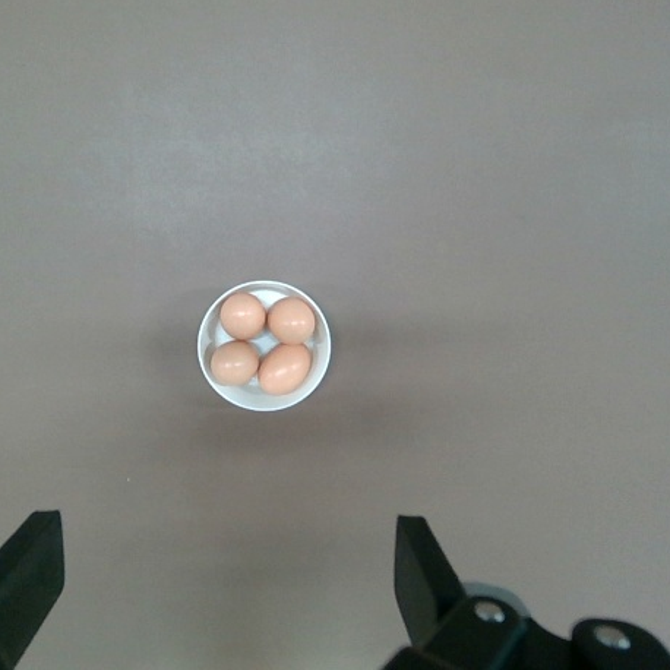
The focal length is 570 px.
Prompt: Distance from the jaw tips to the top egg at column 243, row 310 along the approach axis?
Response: 34.3 centimetres.

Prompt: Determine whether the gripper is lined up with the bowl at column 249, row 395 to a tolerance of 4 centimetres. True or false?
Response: False.

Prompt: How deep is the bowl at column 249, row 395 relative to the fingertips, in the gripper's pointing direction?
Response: 36.0 centimetres.

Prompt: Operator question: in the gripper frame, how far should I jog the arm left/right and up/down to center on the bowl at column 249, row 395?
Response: 0.6 centimetres to the left; 5.1 centimetres down.

